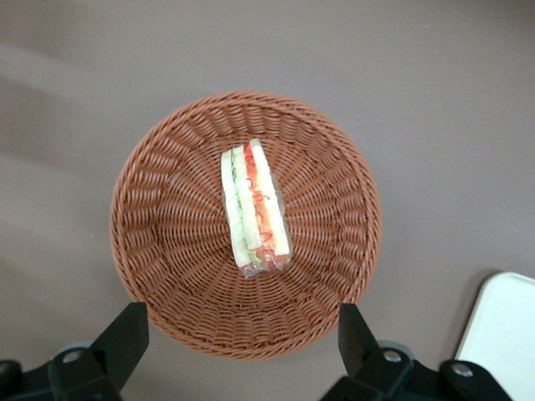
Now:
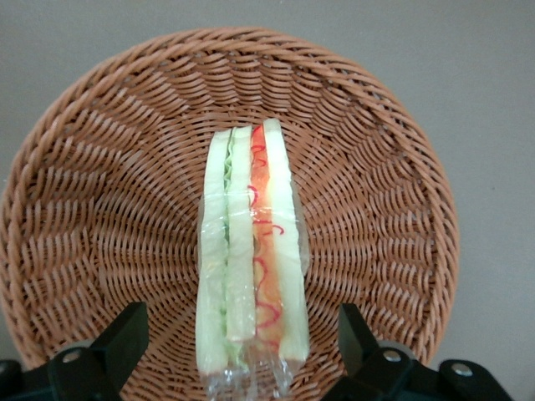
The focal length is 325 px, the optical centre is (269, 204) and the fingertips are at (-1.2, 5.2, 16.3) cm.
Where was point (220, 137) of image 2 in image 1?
[225, 155]
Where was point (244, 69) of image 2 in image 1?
[233, 114]
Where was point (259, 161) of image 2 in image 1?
[251, 164]
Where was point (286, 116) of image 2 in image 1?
[263, 135]
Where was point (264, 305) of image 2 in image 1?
[264, 233]
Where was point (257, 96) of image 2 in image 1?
[243, 126]
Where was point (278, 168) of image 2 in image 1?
[262, 166]
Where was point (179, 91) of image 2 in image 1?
[197, 132]
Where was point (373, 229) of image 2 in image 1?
[331, 194]
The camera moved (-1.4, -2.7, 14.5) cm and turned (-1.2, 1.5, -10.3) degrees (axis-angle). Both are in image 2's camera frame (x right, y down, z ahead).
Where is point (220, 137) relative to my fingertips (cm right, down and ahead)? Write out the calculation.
Same point in image 1: (225, 155)
Lens distortion: small
With the camera's turn undone = (225, 155) rotated by (1.2, -1.5, 10.3) degrees = (226, 140)
Parallax in x = 226 − 220 = 6 px, too small to triangulate
Depth by eye ≈ 18.4 cm
Right of the camera = (x − centre x) × depth / focal length = (220 − 269) × 18.4 / 325 = -2.8 cm
Down from the camera = (y − centre y) × depth / focal length = (137 − 204) × 18.4 / 325 = -3.8 cm
From the fingertips = (right, down, depth) − fingertips = (-2.8, -3.8, 18.4) − (-1.2, 5.2, 16.3) = (-1.6, -9.0, 2.1) cm
Between the fingers? no
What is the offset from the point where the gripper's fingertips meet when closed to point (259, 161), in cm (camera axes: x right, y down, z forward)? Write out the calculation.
Same point in image 1: (251, 164)
Lens distortion: small
With the camera's turn undone = (251, 164) rotated by (1.2, -1.5, 10.3) degrees = (251, 154)
Parallax in x = 251 − 259 = -8 px, too small to triangulate
Depth by eye ≈ 16.8 cm
Right of the camera = (x − centre x) × depth / focal length = (259 − 269) × 16.8 / 325 = -0.5 cm
Down from the camera = (y − centre y) × depth / focal length = (161 − 204) × 16.8 / 325 = -2.2 cm
From the fingertips = (right, down, depth) − fingertips = (-0.5, -2.2, 16.8) − (-1.2, 5.2, 16.3) = (0.7, -7.4, 0.5) cm
Between the fingers? no
